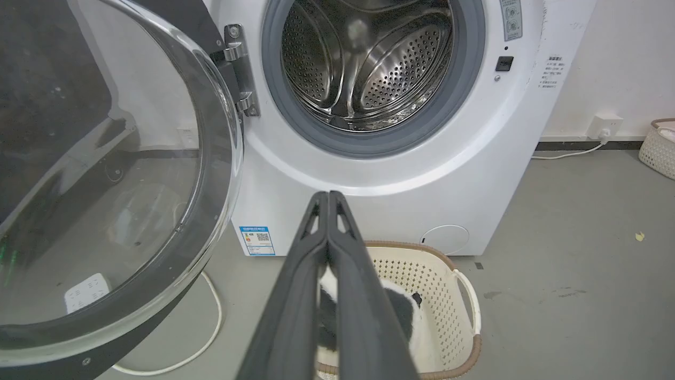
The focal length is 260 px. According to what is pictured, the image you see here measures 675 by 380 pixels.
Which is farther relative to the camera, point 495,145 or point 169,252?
point 495,145

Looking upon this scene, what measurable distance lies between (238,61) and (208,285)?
539mm

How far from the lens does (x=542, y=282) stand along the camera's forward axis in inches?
24.81

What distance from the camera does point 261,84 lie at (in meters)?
0.42

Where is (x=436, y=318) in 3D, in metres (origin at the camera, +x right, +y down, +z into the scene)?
(0.197, 0.258, 0.527)

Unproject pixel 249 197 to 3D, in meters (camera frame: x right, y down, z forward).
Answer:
(-0.185, 0.017, 0.550)

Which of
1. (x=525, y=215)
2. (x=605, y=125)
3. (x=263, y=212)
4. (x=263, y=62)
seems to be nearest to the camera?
(x=263, y=62)

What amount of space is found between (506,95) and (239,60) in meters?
0.43

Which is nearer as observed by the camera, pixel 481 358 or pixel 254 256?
pixel 481 358

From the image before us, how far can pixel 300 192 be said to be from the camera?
0.54m

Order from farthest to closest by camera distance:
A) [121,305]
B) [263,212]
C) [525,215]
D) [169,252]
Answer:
[525,215], [263,212], [169,252], [121,305]

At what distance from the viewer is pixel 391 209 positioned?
560mm

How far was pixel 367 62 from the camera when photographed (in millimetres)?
733

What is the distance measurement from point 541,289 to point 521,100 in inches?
18.79

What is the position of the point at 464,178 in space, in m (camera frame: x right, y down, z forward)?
(0.246, -0.022, 0.506)

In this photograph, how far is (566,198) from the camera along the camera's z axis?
854 millimetres

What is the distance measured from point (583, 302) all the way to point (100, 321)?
0.87m

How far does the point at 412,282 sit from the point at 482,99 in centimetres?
38.7

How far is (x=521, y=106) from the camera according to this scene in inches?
16.21

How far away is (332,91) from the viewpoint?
0.79 m

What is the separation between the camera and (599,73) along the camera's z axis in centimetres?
87.5

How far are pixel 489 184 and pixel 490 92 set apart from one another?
182 mm

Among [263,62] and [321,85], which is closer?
[263,62]
